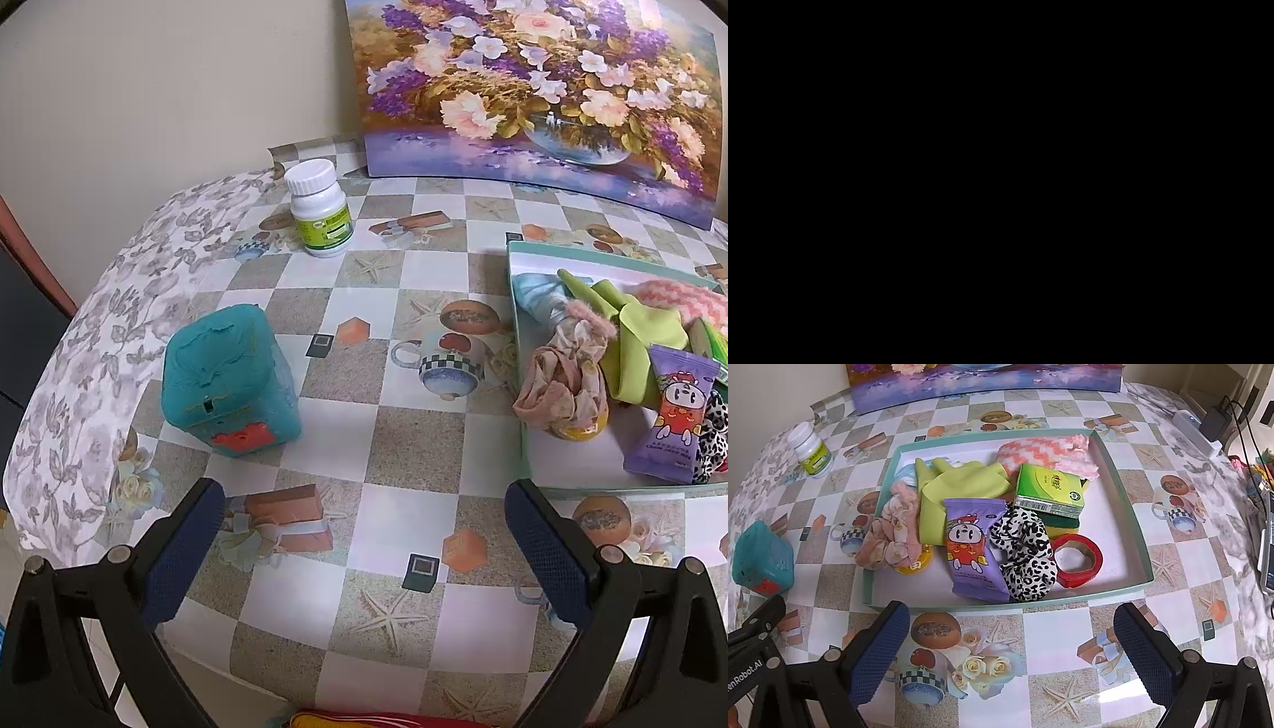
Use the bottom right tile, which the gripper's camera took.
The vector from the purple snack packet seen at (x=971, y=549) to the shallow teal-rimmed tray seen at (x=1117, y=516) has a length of 180 millimetres.
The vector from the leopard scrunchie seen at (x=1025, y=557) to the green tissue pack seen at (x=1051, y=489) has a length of 67 millimetres.
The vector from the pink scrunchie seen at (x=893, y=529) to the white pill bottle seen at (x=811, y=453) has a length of 261 millimetres.
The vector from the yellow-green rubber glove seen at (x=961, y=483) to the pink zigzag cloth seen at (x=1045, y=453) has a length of 90 millimetres.
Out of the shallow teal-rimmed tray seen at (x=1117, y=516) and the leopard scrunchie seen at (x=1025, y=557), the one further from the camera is the shallow teal-rimmed tray.
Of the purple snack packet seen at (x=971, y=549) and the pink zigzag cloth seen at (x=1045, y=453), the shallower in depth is the purple snack packet.
